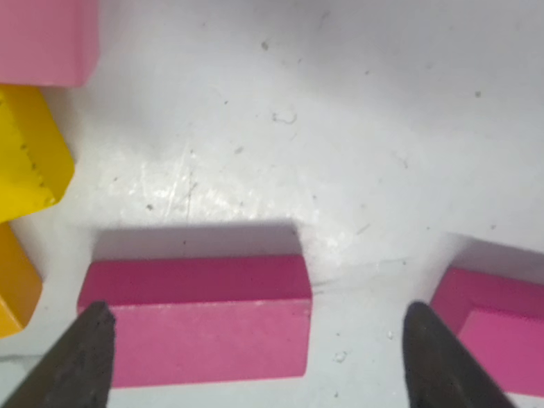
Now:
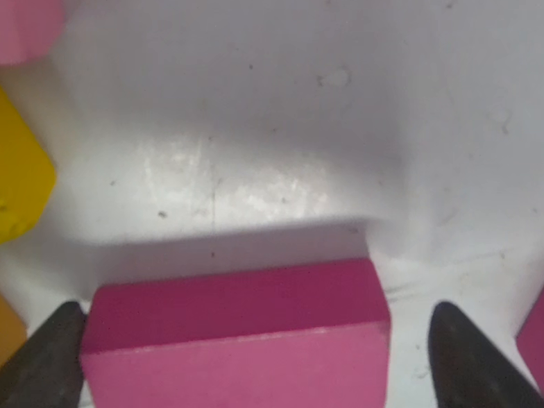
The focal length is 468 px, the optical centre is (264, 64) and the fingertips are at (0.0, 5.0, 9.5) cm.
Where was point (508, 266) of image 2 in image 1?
[409, 271]
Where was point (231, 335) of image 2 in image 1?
[194, 301]
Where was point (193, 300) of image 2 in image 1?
[167, 275]
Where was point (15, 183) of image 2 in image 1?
[52, 168]
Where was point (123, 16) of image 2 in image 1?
[139, 59]
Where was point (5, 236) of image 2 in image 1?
[40, 206]
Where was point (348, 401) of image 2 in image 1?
[276, 366]
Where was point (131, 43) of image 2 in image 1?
[142, 79]
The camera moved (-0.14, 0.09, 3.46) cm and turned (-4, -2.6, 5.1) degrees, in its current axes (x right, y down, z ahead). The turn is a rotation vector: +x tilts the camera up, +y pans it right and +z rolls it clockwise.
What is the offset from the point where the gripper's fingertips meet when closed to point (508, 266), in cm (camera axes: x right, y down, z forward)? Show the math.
Match in image 1: (409, 271)
Lens distortion: small
Without the rotation = (409, 271) rotated by (4, 2.6, -5.1) degrees = (445, 222)
Parallax in x = 445 - 508 = -63 px
Pixels from centre = 445 - 264 = 181 px
Depth = (focal length * move right - pixels from centre * move ahead) / parallax = (468 * (-0.14) - 181 * 3.46) / (-63) = (-65.52 - 626.26) / (-63) = -691.78 / (-63) = 11.0 cm
Right of the camera ~ 5.8 cm
Down from the camera ~ 4.5 cm
From the fingertips = (right, down, depth) - fingertips = (5.8, 4.5, 11.0) - (0.0, 5.0, 9.5) = (5.8, -0.5, 1.5) cm
Is that point where the fingertips would close? no
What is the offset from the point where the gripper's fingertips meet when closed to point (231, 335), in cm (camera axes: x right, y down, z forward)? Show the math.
Match in image 1: (194, 301)
Lens distortion: small
Without the rotation = (194, 301) rotated by (4, 2.6, -5.1) degrees = (237, 264)
Parallax in y = 264 - 335 = -71 px
Pixels from centre = 264 - 64 = 200 px
Depth = (focal length * move down - pixels from centre * move ahead) / parallax = (468 * 0.09 - 200 * 3.46) / (-71) = (42.12 - 692) / (-71) = -649.88 / (-71) = 9.2 cm
Right of the camera ~ -0.6 cm
Down from the camera ~ 5.0 cm
From the fingertips = (right, down, depth) - fingertips = (-0.6, 5.0, 9.2) - (0.0, 5.0, 9.5) = (-0.6, 0.0, -0.3) cm
Is that point where the fingertips would close? yes
